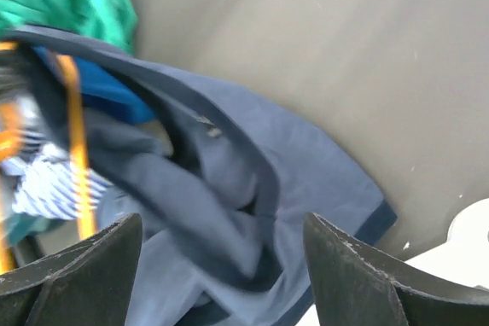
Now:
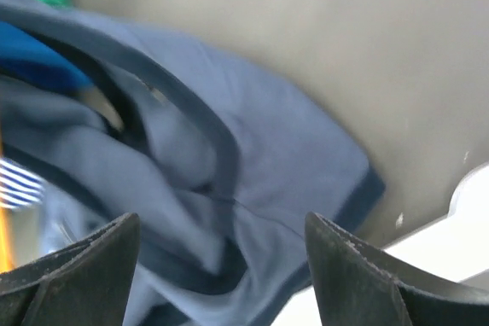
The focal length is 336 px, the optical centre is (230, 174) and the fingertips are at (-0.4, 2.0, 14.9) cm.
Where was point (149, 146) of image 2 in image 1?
[202, 172]
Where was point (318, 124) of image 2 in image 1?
[343, 163]
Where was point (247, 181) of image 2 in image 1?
[282, 205]
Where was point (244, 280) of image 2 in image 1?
[279, 280]
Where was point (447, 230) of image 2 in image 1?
[445, 253]
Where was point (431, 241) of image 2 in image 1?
[431, 261]
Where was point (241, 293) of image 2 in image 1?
[276, 292]
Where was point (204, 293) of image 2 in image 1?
[245, 290]
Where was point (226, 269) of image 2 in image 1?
[262, 272]
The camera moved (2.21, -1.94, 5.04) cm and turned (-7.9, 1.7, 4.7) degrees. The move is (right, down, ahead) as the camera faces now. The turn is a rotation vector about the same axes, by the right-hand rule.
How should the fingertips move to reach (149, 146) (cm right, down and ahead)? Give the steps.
Same point in image 1: (202, 172)
Lens distortion: small
Without the rotation = (202, 172) rotated by (7.9, -1.7, -4.7) degrees = (190, 128)
Disparity in x = 190 - 149 = 41 px
Pixels from centre = 190 - 230 = -40 px
Depth = (focal length * move right - pixels from centre * move ahead) / disparity = (336 * 2.21 - (-40) * 5.04) / 41 = (742.56 - (-201.6)) / 41 = 944.16 / 41 = 23.0 cm
Right of the camera = (x - centre x) * depth / focal length = (149 - 230) * 23.0 / 336 = -5.5 cm
Down from the camera = (y - centre y) * depth / focal length = (146 - 174) * 23.0 / 336 = -1.9 cm
From the fingertips = (right, down, depth) - fingertips = (-5.5, -1.9, 23.0) - (-0.4, 2.0, 14.9) = (-5.1, -3.9, 8.1) cm
Between the fingers? no
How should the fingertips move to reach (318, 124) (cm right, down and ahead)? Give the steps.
Same point in image 1: (343, 163)
Lens distortion: small
Without the rotation = (343, 163) rotated by (7.9, -1.7, -4.7) degrees = (331, 108)
Disparity in y = 108 - 124 = -16 px
Pixels from centre = 108 - 174 = -66 px
Depth = (focal length * move down - pixels from centre * move ahead) / disparity = (336 * (-1.94) - (-66) * 5.04) / (-16) = (-651.84 - (-332.64)) / (-16) = -319.2 / (-16) = 19.9 cm
Right of the camera = (x - centre x) * depth / focal length = (318 - 230) * 19.9 / 336 = 5.2 cm
Down from the camera = (y - centre y) * depth / focal length = (124 - 174) * 19.9 / 336 = -3.0 cm
From the fingertips = (right, down, depth) - fingertips = (5.2, -3.0, 19.9) - (-0.4, 2.0, 14.9) = (5.6, -5.0, 5.0) cm
Between the fingers? no
